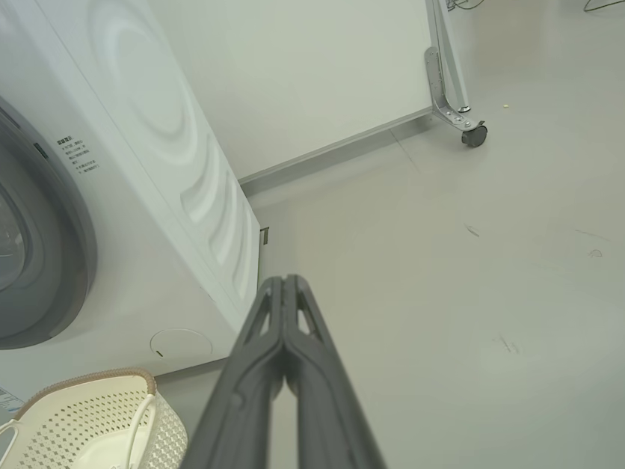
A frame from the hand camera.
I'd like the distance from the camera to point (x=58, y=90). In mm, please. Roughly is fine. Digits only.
382
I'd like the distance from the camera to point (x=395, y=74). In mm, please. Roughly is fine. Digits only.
1063
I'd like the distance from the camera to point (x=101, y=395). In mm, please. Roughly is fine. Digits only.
591
